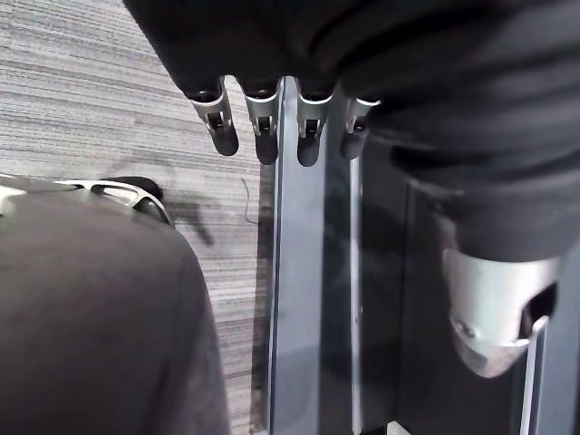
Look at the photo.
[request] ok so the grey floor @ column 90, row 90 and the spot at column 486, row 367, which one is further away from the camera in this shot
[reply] That's the grey floor @ column 90, row 90.
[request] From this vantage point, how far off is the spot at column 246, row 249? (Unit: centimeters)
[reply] Somewhere near 64.8 centimeters.
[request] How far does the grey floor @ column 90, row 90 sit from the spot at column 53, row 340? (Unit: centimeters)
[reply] I'd say 59.8 centimeters.
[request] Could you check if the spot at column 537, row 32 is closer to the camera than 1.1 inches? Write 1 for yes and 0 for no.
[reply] 0
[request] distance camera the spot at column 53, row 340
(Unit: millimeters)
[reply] I'd say 91 millimeters.
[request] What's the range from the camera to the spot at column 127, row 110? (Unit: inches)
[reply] Estimated at 21.3 inches.
